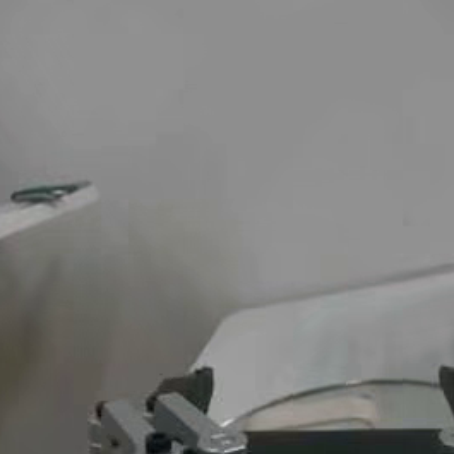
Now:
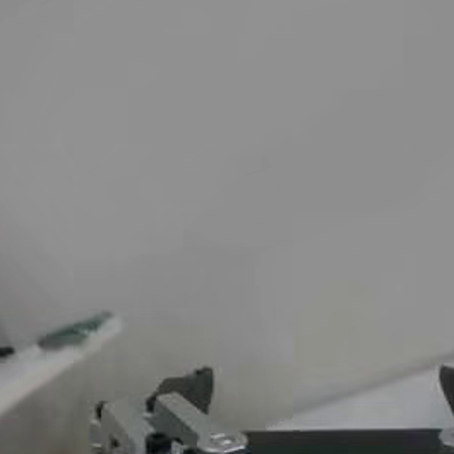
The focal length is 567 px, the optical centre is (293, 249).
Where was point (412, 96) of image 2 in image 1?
[419, 7]
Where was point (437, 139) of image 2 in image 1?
[437, 57]
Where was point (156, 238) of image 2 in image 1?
[143, 117]
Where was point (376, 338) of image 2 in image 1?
[344, 246]
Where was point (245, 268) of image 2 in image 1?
[228, 159]
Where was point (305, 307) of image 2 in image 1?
[281, 207]
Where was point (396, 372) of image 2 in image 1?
[358, 282]
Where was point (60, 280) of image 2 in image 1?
[43, 145]
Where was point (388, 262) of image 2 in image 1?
[367, 174]
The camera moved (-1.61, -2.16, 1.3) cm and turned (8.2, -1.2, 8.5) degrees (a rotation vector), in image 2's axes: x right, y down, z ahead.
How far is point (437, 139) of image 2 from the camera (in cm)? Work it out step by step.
Same point in image 1: (437, 57)
Lens distortion: small
Corrected for the turn = (437, 57) rotated by (-8.2, 1.2, -8.5) degrees = (421, 124)
Parallax in x = 421 − 437 = -16 px
Pixels from centre = 421 − 293 = 128 px
Depth = (focal length × move right − pixels from centre × move ahead) ÷ parallax = (567 × (-1.61) − 128 × 1.3) ÷ (-16) = (-912.87 − 166.4) ÷ (-16) = -1079.27 ÷ (-16) = 67.5 cm
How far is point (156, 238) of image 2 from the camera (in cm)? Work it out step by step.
Same point in image 1: (143, 117)
Lens distortion: small
Corrected for the turn = (143, 117) rotated by (-8.2, 1.2, -8.5) degrees = (147, 222)
Parallax in y = 222 − 238 = -16 px
Pixels from centre = 222 − 249 = -27 px
Depth = (focal length × move down − pixels from centre × move ahead) ÷ parallax = (567 × (-2.16) − (-27) × 1.3) ÷ (-16) = (-1224.72 − (-35.1)) ÷ (-16) = -1189.62 ÷ (-16) = 74.4 cm
